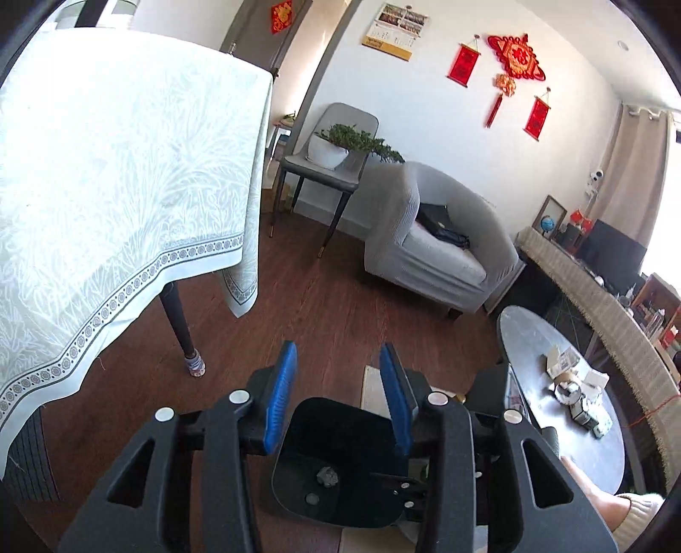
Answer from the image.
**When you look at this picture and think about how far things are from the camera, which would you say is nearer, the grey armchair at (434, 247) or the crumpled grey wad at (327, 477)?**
The crumpled grey wad is closer.

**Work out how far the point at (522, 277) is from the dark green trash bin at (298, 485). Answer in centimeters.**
~173.6 centimetres

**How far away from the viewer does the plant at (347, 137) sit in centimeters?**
112.2 centimetres, roughly.

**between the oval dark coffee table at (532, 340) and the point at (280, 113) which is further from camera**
That's the point at (280, 113).

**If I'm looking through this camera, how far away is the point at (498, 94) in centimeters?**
I'd estimate 113.0 centimetres.

